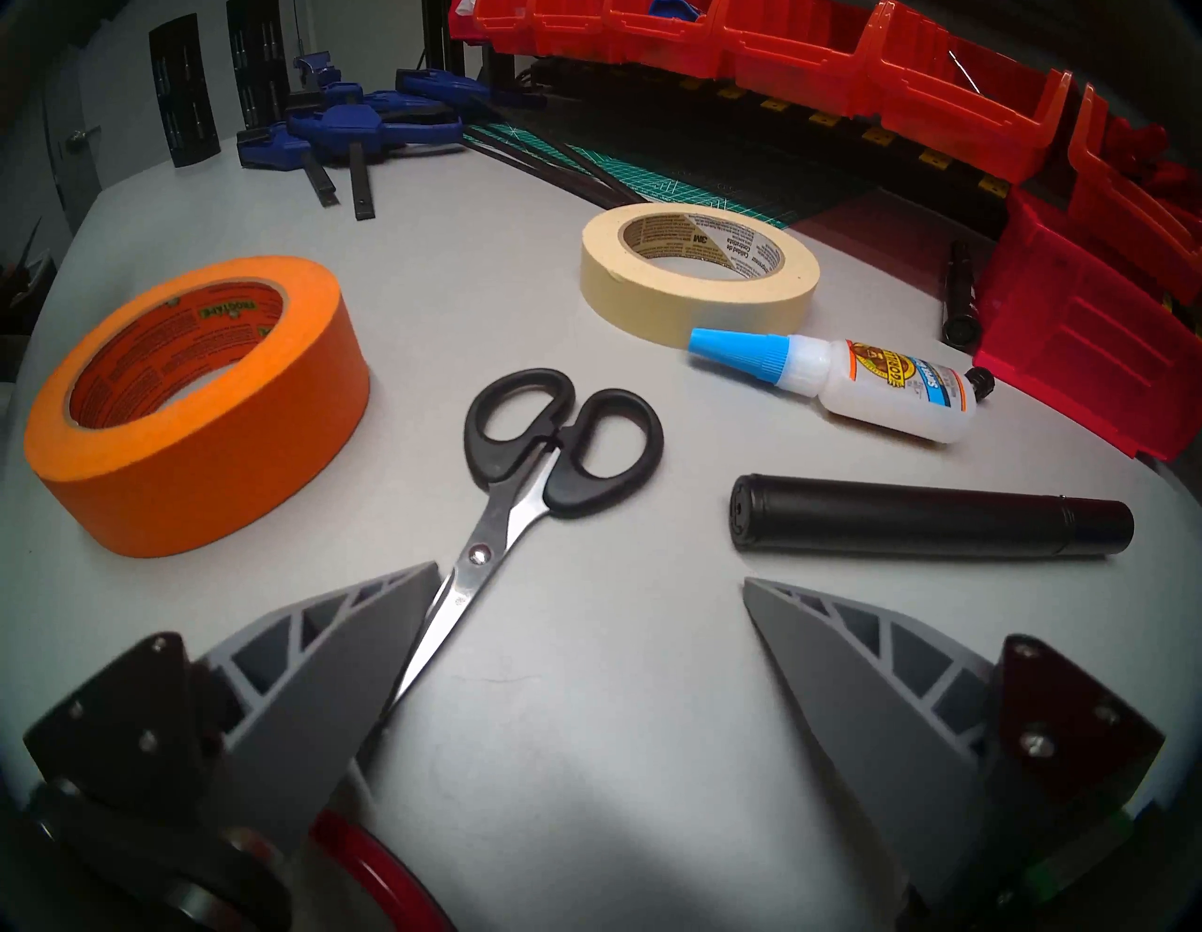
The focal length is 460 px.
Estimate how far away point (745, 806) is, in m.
0.09
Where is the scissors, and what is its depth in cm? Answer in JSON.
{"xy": [565, 490], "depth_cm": 13.3}
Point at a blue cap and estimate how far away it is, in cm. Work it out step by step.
Pixel: (757, 354)
Endpoints: (691, 334), (785, 361)
Apparent size = √((785 - 691)² + (361 - 334)²) = 98 px
Physical size ≈ 3.7 cm
Distance from the camera = focal length × physical size / apparent size = 460 × 3.7 / 98 = 17.4 cm
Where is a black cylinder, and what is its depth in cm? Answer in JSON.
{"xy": [778, 512], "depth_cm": 11.6}
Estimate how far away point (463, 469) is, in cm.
14.4
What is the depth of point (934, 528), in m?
0.12
